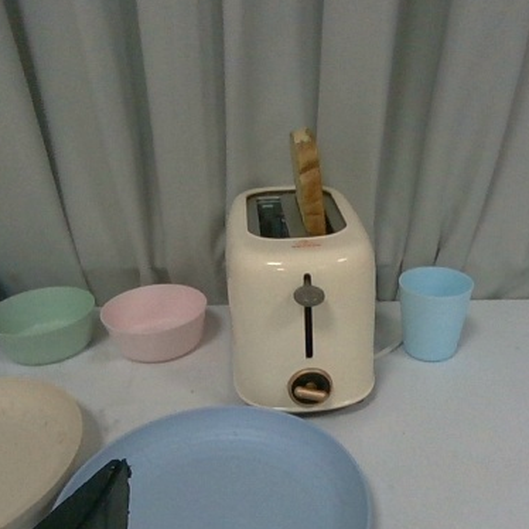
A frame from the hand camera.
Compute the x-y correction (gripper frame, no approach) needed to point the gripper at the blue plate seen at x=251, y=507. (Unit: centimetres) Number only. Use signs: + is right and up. [-3.9, -25.9]
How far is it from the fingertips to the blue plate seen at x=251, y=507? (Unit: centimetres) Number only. 34.9
